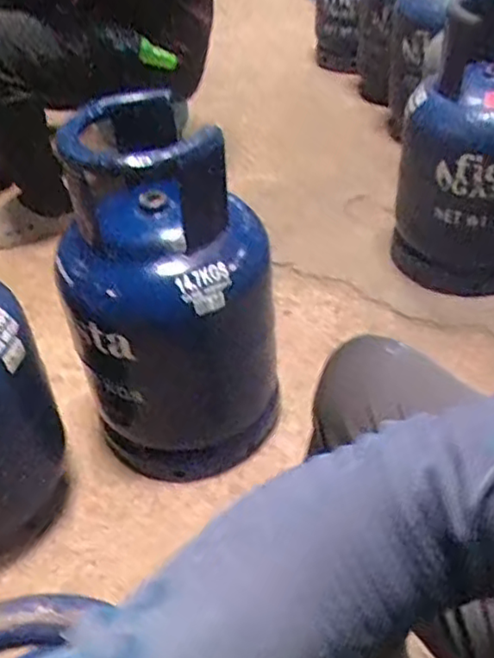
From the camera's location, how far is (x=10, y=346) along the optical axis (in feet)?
2.649

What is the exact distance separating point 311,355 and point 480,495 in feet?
3.355

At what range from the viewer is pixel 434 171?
3.924 ft

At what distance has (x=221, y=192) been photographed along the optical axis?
0.836 m

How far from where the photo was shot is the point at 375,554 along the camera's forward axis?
0.255 meters

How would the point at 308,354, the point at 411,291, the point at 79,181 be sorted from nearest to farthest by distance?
the point at 79,181 → the point at 308,354 → the point at 411,291

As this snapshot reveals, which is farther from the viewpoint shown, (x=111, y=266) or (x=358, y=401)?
(x=111, y=266)

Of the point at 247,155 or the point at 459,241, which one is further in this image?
the point at 247,155

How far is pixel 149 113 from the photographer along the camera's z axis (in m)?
0.877

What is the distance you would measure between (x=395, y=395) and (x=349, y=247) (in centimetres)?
111.4

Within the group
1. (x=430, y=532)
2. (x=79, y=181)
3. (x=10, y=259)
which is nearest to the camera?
(x=430, y=532)

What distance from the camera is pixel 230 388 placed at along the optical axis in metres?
0.984

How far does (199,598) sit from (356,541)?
67 mm

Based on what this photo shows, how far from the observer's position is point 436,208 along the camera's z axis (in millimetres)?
1278

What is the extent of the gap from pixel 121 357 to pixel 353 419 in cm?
45.6

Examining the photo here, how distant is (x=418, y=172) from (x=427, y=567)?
3.556 feet

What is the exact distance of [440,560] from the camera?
0.815ft

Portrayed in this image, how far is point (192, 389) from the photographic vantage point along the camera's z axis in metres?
0.944

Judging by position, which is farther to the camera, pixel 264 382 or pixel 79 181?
pixel 264 382

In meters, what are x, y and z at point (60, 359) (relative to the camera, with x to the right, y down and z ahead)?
(-0.368, 0.060, 1.283)

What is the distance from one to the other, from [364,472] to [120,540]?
0.807 metres

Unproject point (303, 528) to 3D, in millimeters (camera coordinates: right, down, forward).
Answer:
(23, 81, 262)

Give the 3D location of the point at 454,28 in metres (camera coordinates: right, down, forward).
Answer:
(0.398, -0.575, 1.221)
